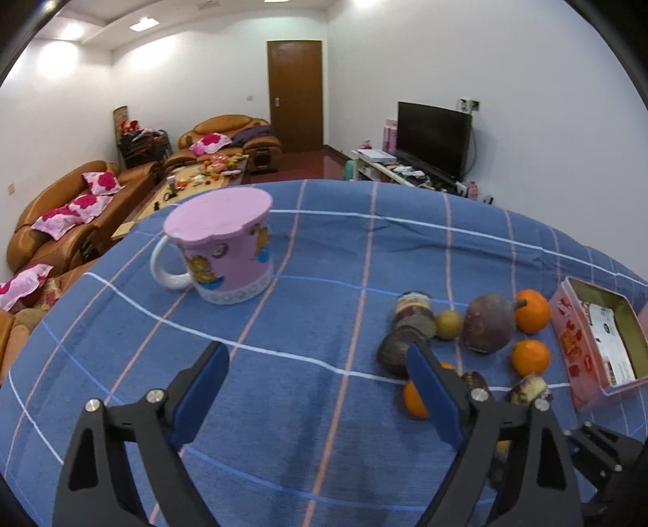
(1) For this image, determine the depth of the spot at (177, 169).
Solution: About 201.0 cm.
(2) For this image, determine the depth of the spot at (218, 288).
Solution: About 21.0 cm.
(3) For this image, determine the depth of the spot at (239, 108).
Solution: About 310.3 cm.
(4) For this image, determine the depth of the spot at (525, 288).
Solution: About 21.7 cm.
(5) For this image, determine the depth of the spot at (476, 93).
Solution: About 97.7 cm.
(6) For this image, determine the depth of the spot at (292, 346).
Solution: About 18.6 cm.
